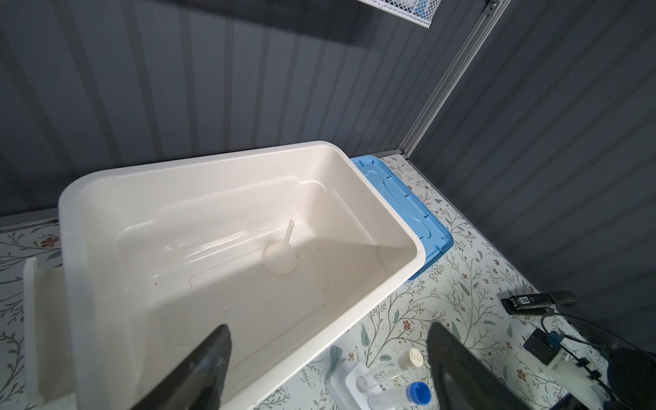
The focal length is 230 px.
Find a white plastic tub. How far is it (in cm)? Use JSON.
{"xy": [169, 229], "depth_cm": 29.7}
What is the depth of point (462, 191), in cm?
76.3
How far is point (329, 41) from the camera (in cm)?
42.8
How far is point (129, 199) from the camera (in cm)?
24.2
